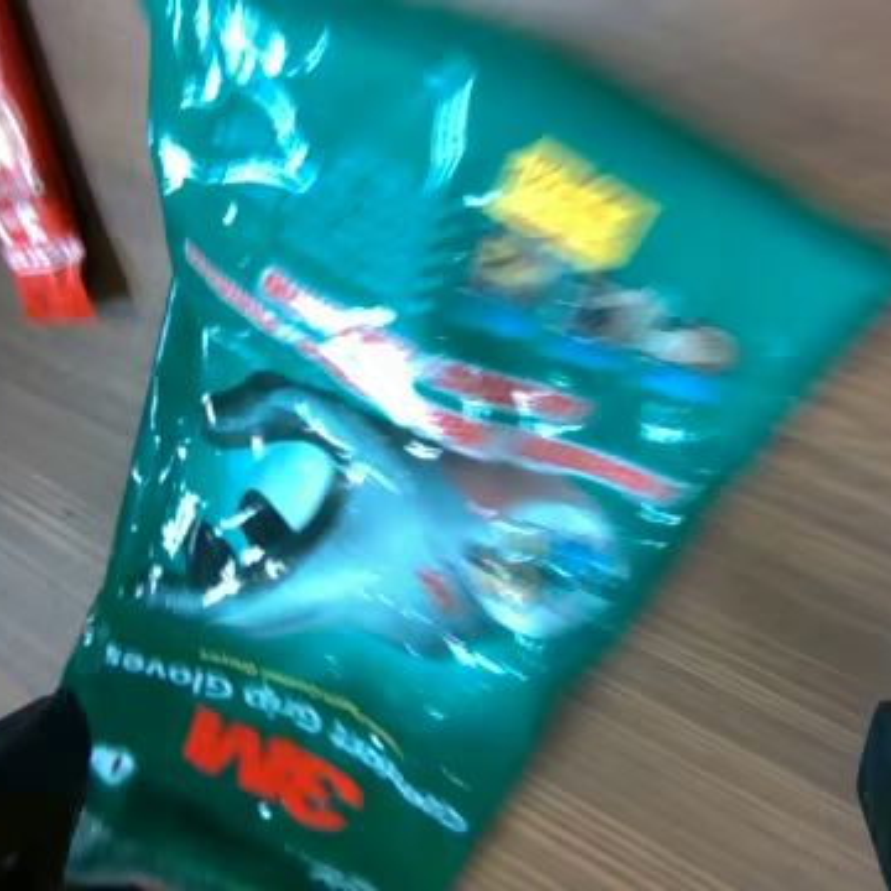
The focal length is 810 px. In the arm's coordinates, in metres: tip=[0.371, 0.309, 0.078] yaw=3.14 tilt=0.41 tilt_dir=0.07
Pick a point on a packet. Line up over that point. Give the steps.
Packet: at (518, 310)
Spot straight below the gripper: (630, 464)
Gap right in the picture: about -0.021 m
Gap up in the picture: about 0.032 m
Picture right, in the arm's axes = (cos(yaw), sin(yaw)) = (cos(3.14), sin(3.14)) = (-1.000, 0.002)
Picture up, in the arm's axes = (-sin(yaw), cos(yaw)) = (-0.002, -1.000)
Move = gap right * picture right + gap up * picture up = -0.021 * (-1.000, 0.002) + 0.032 * (-0.002, -1.000) = (0.021, -0.032) m
Target = tip + move = (0.371, 0.309) + (0.021, -0.032) = (0.392, 0.277) m
Length of the move = sqrt(0.021^2 + (-0.032)^2) = 0.038 m
Lined up before moving (within 0.02 m)? 0.038 >= 0.02, so no
